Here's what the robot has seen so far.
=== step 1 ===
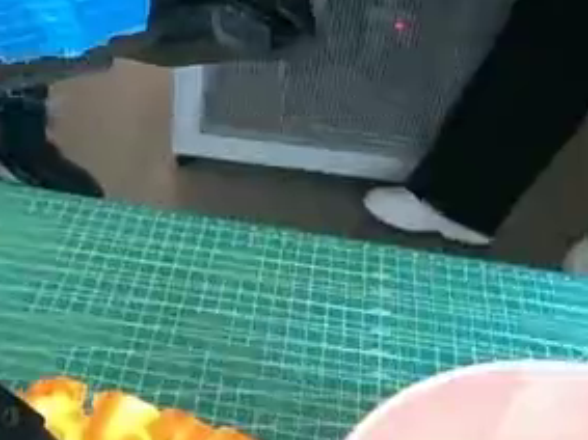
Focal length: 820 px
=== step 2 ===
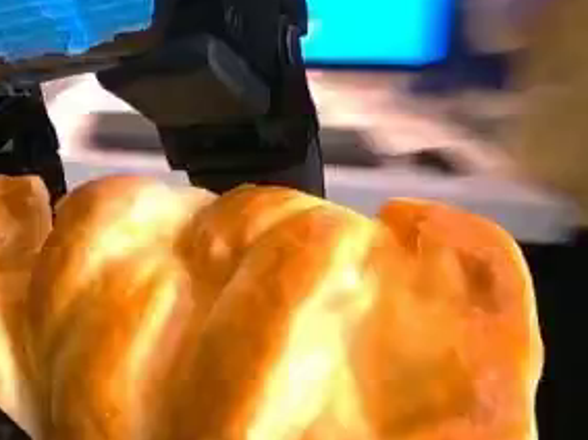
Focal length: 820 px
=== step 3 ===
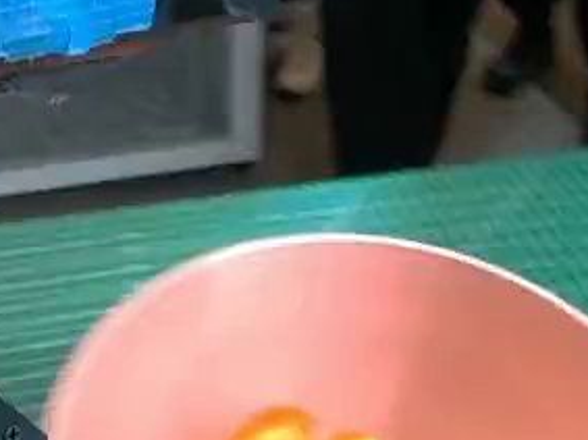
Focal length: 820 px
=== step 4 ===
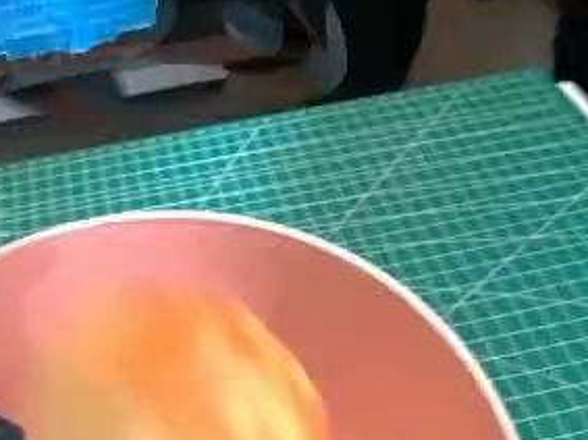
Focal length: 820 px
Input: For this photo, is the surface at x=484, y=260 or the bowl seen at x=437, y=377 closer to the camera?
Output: The bowl seen at x=437, y=377.
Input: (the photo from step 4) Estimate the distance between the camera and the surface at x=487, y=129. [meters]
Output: 0.47 meters.
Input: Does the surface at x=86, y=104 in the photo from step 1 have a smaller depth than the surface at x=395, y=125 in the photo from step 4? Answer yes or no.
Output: No.
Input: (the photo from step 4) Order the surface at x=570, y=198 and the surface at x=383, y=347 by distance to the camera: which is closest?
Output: The surface at x=383, y=347.
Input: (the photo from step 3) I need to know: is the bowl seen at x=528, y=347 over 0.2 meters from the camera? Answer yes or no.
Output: Yes.
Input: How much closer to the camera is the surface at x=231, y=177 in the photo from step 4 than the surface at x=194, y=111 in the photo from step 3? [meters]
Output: 1.18 meters.
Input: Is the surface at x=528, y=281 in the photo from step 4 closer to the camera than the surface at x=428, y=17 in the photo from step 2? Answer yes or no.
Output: Yes.
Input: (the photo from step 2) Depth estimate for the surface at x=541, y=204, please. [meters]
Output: 1.09 meters.
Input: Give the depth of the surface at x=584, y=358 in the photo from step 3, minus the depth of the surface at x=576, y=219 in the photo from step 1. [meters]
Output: -1.39 meters.
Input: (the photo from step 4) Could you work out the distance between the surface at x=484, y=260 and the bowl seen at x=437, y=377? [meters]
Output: 0.16 meters.
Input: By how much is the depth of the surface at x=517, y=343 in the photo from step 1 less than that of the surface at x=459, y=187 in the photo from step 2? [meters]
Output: 0.62 meters.
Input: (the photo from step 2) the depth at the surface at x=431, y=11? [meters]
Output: 1.22 meters.
